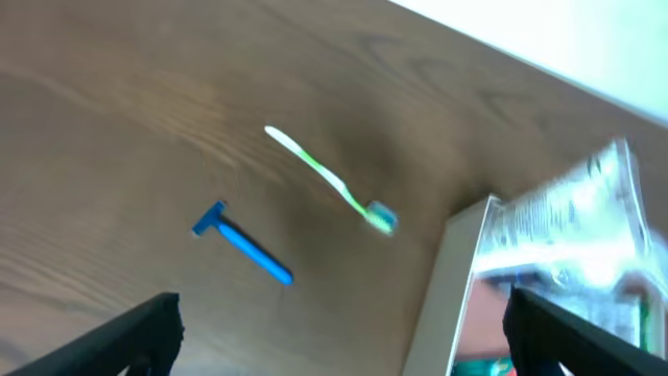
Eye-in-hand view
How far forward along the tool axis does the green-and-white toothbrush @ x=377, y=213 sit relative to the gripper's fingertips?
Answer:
Looks like 26.8 cm.
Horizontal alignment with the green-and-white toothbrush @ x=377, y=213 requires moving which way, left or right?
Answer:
That's right.
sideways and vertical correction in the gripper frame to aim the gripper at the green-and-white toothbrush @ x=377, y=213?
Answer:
Move 4.7 cm to the right and 12.6 cm down.
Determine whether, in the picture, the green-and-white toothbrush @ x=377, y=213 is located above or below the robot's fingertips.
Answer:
In the picture, the green-and-white toothbrush @ x=377, y=213 is above the robot's fingertips.
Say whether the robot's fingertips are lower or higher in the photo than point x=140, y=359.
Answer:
In the photo, the robot's fingertips appear higher than point x=140, y=359.
